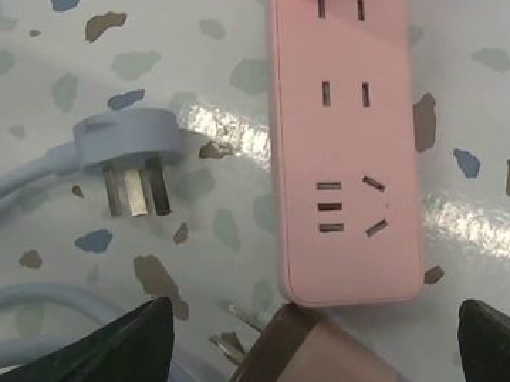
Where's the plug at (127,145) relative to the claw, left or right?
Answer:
left
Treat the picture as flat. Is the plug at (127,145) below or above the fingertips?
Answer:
above
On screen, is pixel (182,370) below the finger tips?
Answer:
yes
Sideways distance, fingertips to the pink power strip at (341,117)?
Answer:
0.3 inches right
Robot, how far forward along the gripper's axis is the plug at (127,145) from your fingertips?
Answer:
around 2.5 inches
